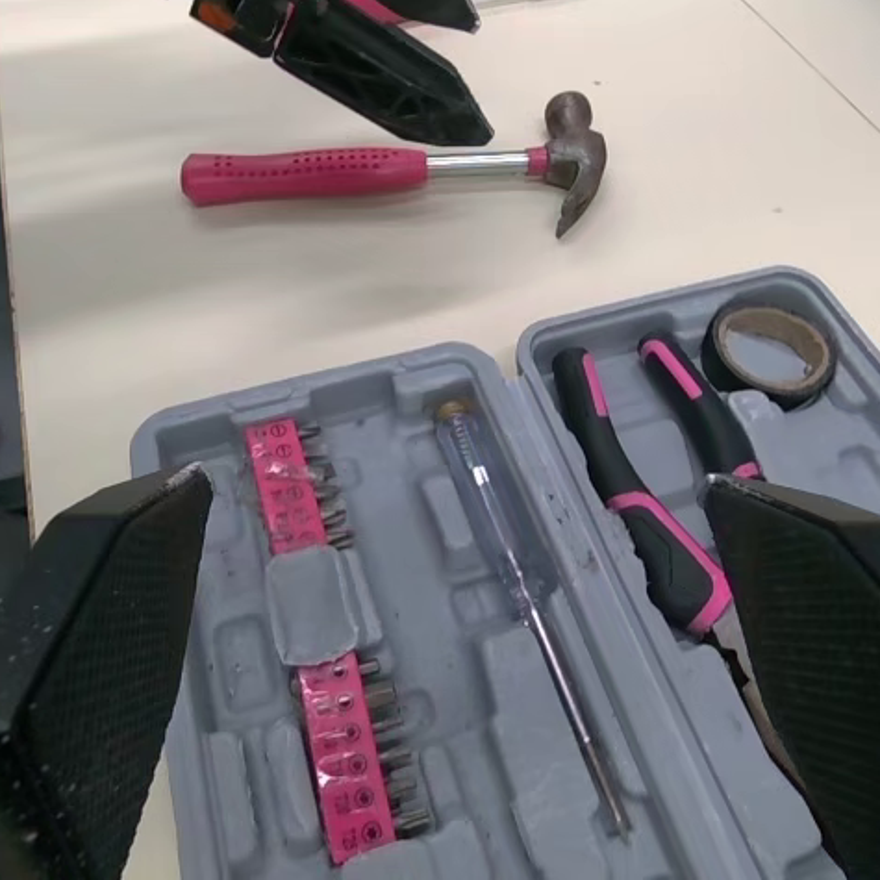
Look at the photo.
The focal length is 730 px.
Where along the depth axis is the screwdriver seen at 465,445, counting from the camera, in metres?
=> approx. 0.233 m
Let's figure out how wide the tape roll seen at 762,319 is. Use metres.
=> approx. 0.044 m
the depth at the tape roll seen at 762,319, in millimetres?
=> approx. 261 mm
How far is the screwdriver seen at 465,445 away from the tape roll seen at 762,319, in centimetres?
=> approx. 12.2 cm
